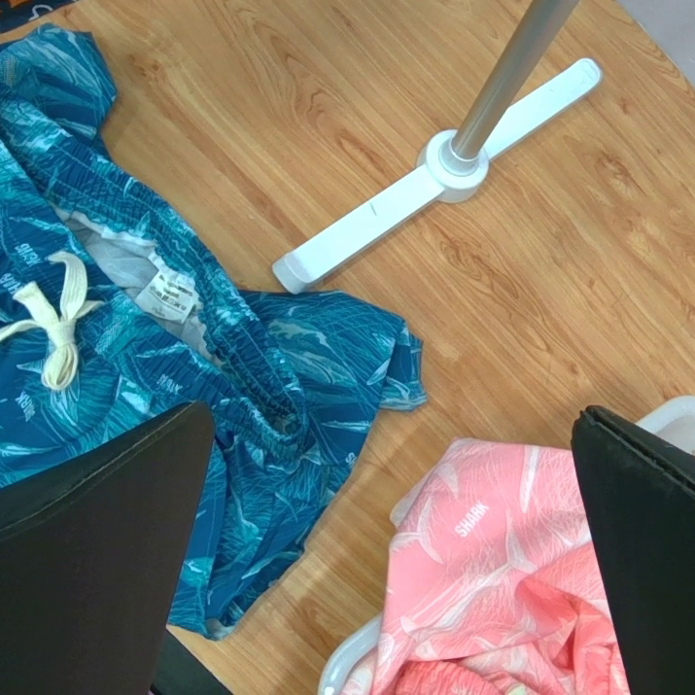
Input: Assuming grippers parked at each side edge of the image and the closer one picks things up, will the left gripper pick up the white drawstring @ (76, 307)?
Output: yes
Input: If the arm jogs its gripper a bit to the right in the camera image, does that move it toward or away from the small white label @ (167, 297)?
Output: away from
